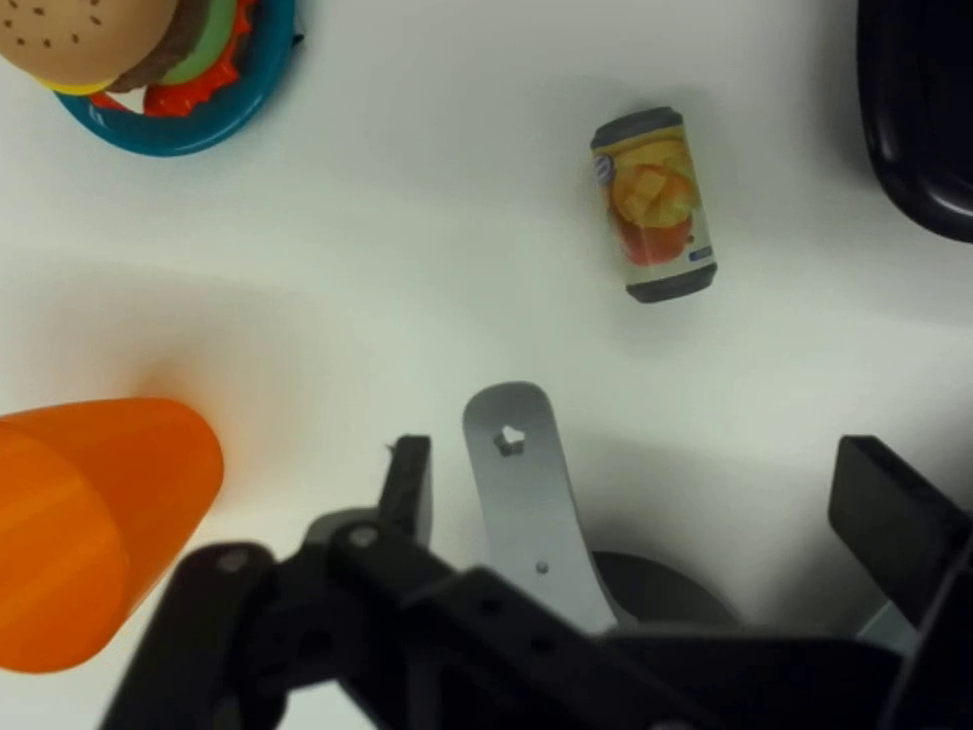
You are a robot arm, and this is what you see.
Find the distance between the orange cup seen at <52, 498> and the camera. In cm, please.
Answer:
27.0 cm
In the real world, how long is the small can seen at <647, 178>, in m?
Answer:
0.054 m
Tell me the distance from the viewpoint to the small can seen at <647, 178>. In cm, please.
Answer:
21.1 cm
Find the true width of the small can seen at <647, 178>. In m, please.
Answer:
0.026 m
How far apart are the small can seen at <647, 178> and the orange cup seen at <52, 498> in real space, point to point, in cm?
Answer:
23.5 cm
